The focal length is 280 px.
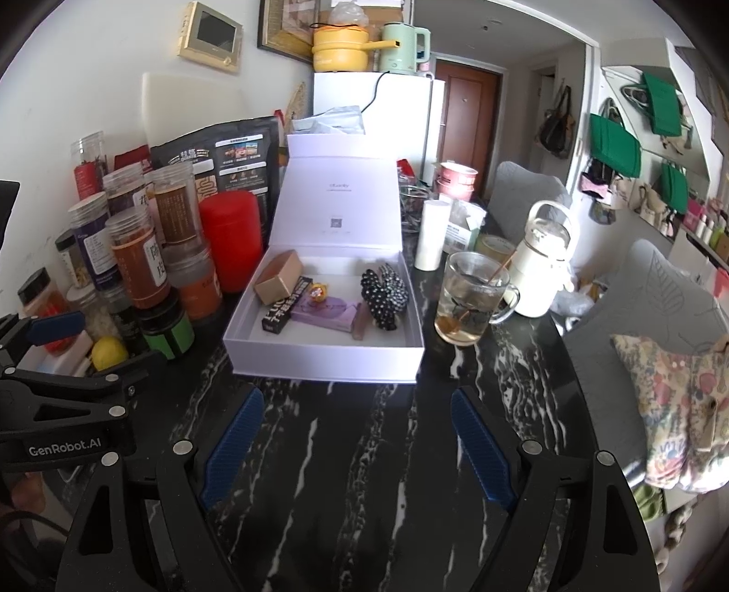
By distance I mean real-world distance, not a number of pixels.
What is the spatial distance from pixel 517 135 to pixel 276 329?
3.440 metres

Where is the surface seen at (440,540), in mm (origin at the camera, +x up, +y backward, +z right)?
(-215, -175, 70)

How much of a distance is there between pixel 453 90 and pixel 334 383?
159.18 inches

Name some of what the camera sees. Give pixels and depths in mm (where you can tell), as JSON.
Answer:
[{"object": "tan block", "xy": [278, 276], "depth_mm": 372}, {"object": "white kettle", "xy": [543, 267], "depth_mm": 377}, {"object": "flat purple box", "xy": [324, 311], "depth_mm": 385}, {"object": "pink tube", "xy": [359, 324], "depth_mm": 374}, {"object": "open white box", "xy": [322, 359], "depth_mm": 296}, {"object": "black dotted hair tie", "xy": [384, 290]}]

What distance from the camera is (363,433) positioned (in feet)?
0.874

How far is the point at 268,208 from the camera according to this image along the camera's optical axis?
493 millimetres

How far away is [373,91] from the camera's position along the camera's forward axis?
0.872 meters

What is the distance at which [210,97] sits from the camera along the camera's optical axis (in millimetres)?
466

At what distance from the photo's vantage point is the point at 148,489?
5.1 cm

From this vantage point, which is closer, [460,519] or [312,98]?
[460,519]

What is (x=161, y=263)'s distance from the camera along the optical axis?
282 millimetres

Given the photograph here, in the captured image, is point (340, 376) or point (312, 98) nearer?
point (340, 376)

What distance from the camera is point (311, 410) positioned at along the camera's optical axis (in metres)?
0.284

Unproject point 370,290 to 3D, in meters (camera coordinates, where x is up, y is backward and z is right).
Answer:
(0.008, -0.385, 0.008)

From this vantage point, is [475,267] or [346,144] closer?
[475,267]

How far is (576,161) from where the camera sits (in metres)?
1.348

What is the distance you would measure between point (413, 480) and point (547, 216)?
24.71 inches

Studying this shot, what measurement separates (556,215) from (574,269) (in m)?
1.735
